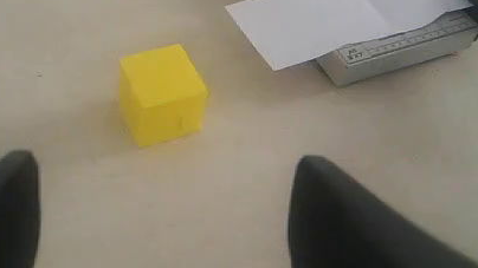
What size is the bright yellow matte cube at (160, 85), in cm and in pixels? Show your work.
Real size ≈ 8.2 cm
Opposite edges: (151, 51), (174, 137)
Size in the image = sqrt((174 - 151)^2 + (137 - 51)^2) = 89 px
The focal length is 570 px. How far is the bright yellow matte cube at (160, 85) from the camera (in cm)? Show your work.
Depth = focal length * real size / size in the image = 570 * 8.2 / 89 = 52.5 cm
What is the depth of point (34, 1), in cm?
63.4
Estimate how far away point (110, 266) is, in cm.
44.1
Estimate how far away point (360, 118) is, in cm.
56.2
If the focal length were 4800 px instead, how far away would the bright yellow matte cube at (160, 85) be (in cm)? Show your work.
Depth = focal length * real size / size in the image = 4800 * 8.2 / 89 = 442.2 cm
